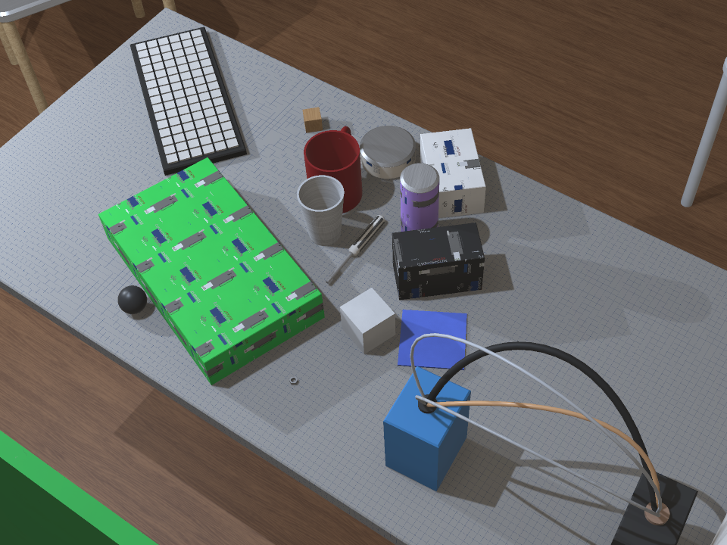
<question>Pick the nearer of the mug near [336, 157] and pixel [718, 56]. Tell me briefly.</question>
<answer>That's the mug near [336, 157].</answer>
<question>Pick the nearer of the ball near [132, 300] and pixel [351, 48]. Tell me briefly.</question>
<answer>That's the ball near [132, 300].</answer>
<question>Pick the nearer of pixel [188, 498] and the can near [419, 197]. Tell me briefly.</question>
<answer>That's the can near [419, 197].</answer>
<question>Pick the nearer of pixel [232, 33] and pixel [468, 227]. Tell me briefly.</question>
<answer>That's pixel [468, 227].</answer>
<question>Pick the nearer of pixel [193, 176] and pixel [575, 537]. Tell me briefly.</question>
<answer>That's pixel [575, 537].</answer>
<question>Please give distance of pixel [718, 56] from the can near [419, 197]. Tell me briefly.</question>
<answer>About 1.77 m, straight-line.</answer>
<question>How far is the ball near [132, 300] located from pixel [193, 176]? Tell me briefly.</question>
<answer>Approximately 0.21 m.</answer>
